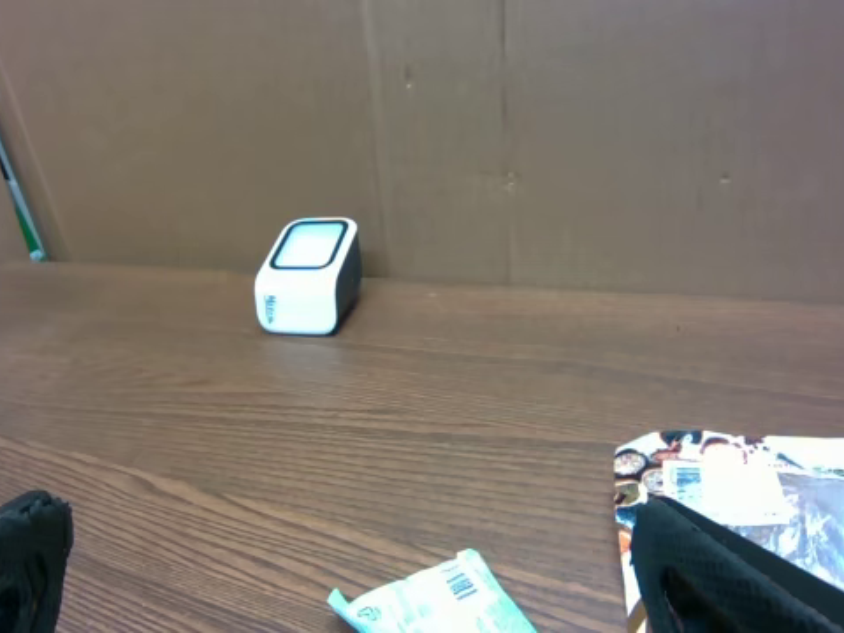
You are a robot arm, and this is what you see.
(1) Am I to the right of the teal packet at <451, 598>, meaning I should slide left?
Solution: nope
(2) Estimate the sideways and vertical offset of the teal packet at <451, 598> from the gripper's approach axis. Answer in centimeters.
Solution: Move the gripper 4.1 cm right and 16.1 cm down.
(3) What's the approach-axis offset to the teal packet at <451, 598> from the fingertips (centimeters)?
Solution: 11.5 cm along the approach axis.
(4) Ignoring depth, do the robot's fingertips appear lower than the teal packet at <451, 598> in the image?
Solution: Nope.
